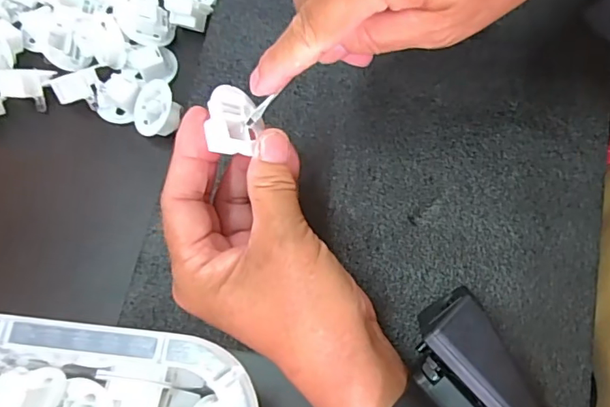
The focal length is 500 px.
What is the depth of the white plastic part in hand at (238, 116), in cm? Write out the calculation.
Edge pixels: (232, 85), (232, 155)
Actual size ~ 3.2 cm
Size in the image = 155 - 85 = 70 px
Distance from the camera = focal length * actual size / size in the image = 500 * 3.2 / 70 = 22.9 cm
